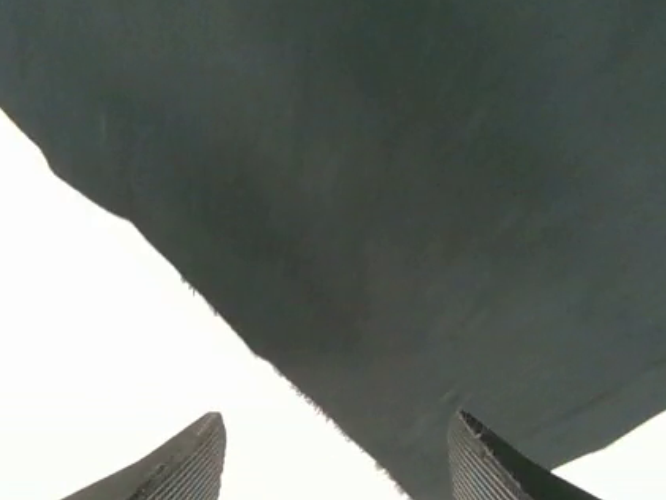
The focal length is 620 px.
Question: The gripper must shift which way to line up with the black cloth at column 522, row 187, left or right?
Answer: right

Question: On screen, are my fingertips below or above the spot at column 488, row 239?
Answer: below

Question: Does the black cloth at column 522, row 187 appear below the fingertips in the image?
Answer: no

